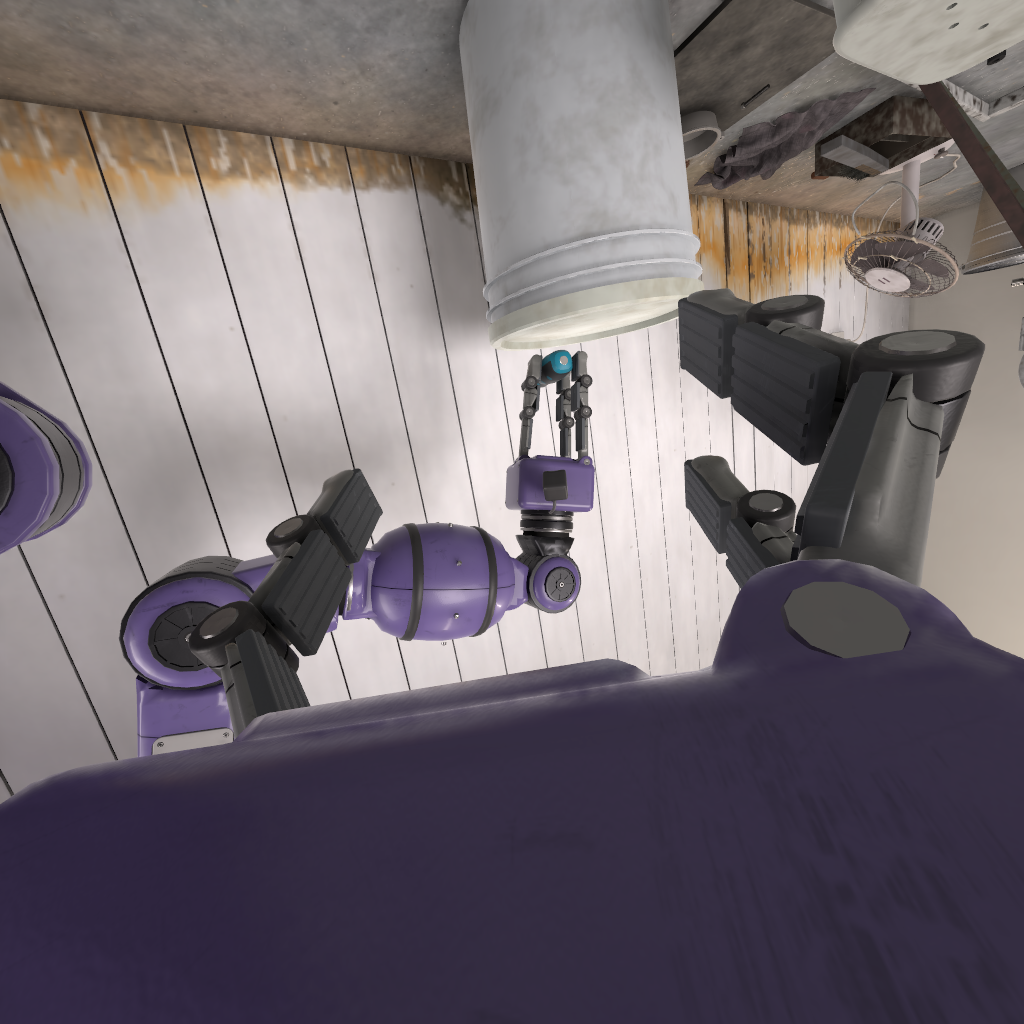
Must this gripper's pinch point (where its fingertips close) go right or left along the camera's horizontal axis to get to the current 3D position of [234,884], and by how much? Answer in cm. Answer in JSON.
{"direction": "left", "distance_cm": 2.0}

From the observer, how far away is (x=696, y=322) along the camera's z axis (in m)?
0.113

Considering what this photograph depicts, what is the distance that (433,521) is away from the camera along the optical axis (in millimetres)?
846

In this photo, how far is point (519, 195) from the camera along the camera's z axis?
1.600ft

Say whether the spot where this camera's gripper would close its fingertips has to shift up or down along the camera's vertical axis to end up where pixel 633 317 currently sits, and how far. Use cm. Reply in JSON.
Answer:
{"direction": "up", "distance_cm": 27.2}

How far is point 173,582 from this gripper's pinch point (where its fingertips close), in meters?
0.331

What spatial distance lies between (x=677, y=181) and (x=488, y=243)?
0.230 metres

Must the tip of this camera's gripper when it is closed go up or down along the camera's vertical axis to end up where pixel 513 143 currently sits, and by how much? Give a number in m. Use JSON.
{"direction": "up", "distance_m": 0.394}

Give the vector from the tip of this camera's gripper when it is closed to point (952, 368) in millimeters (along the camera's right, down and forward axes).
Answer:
(58, -4, -87)

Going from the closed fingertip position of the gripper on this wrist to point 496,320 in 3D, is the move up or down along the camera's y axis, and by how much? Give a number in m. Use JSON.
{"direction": "up", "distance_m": 0.232}

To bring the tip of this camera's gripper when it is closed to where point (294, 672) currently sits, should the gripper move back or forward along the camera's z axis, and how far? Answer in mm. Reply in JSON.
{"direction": "back", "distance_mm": 41}

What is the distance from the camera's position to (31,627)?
1.885 ft

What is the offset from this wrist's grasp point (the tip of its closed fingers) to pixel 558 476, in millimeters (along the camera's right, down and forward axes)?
(44, -20, 287)

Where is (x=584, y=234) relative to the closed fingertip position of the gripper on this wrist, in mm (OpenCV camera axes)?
(77, -287, 323)

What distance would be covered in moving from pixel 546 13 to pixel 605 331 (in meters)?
0.380

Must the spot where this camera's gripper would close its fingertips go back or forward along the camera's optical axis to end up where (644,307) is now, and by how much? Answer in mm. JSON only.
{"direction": "forward", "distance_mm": 423}

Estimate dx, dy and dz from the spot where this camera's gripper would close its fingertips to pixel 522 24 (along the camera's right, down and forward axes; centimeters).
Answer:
(0.8, -48.7, 29.7)

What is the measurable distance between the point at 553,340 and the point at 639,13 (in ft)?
1.226

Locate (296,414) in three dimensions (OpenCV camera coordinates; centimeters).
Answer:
(-35.2, -15.9, 70.3)

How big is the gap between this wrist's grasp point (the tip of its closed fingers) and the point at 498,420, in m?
0.766
